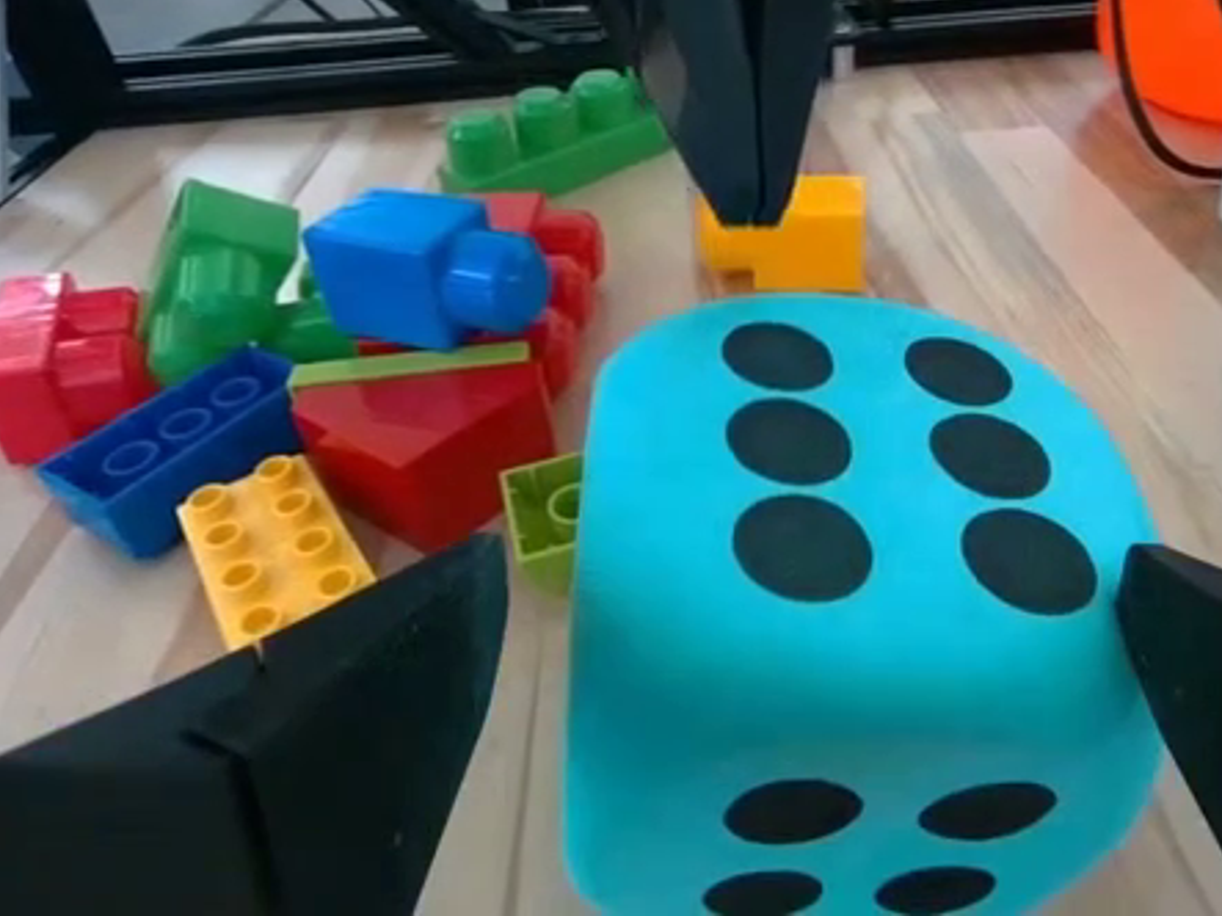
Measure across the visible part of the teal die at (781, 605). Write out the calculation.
Real size ≈ 6.4 cm
Edges: (575, 605), (1110, 605)
Size in pixels = 1110 − 575 = 535 px
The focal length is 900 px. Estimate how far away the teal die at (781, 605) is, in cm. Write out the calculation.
Distance = focal length × real size ÷ size in pixels = 900 × 6.4 ÷ 535 = 10.8 cm
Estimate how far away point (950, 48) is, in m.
0.507
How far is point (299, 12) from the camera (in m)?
0.658
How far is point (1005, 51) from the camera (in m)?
0.510
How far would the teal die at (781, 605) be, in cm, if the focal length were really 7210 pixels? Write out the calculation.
Distance = focal length × real size ÷ size in pixels = 7210 × 6.4 ÷ 535 = 86.3 cm
